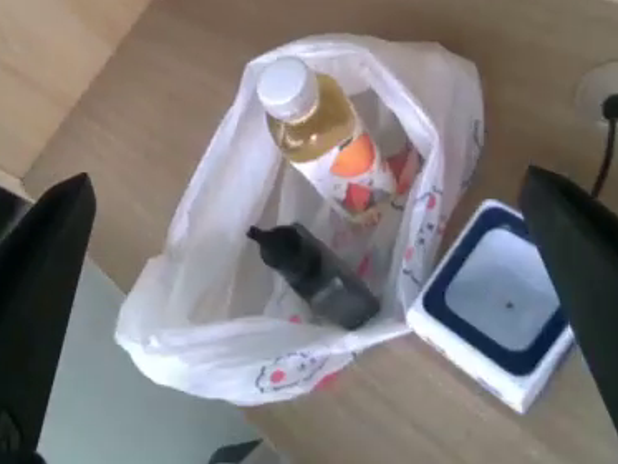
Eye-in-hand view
Query: Give me the depth of the point at column 255, row 161.
Result: 490 millimeters
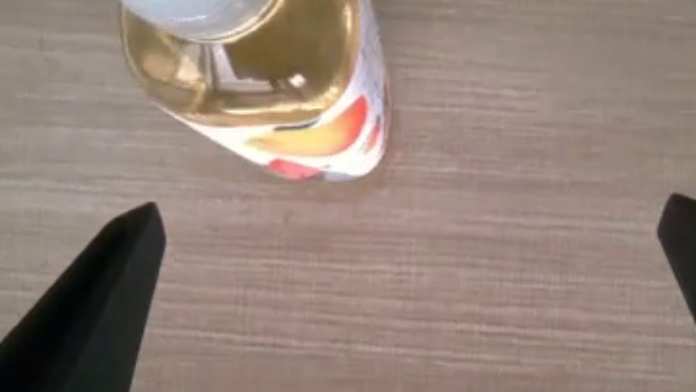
Query: Give me the depth of the point at column 514, row 356.
Result: 279 millimeters
